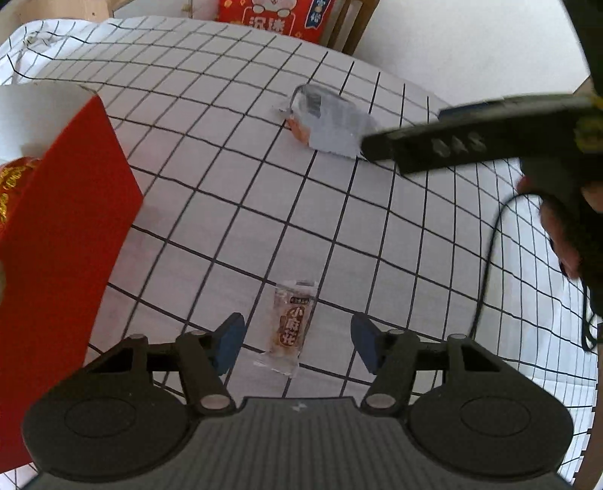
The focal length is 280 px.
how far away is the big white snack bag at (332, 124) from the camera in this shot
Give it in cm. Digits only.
24
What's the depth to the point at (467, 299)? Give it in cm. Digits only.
23
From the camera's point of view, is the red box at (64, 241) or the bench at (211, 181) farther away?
bench
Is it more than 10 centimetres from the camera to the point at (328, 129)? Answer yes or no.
Yes
